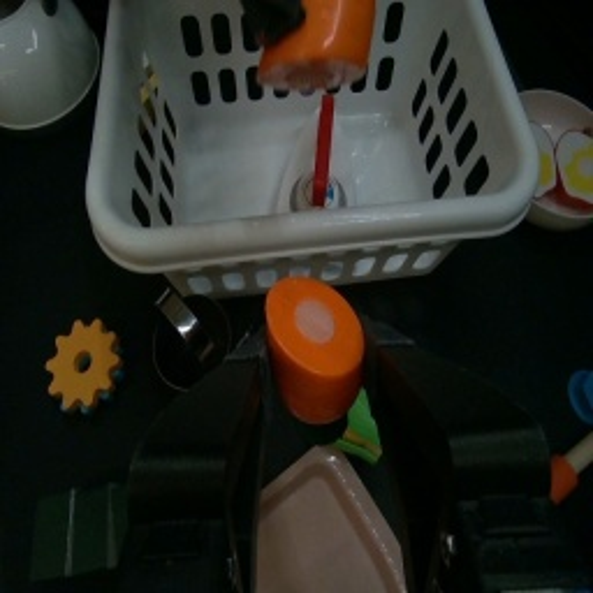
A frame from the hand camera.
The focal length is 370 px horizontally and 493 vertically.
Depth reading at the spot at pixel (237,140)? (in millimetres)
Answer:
about 357 mm
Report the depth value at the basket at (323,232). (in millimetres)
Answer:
about 203 mm
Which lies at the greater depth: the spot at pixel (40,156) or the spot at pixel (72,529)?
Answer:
the spot at pixel (40,156)
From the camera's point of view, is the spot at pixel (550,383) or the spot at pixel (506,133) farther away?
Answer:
the spot at pixel (550,383)
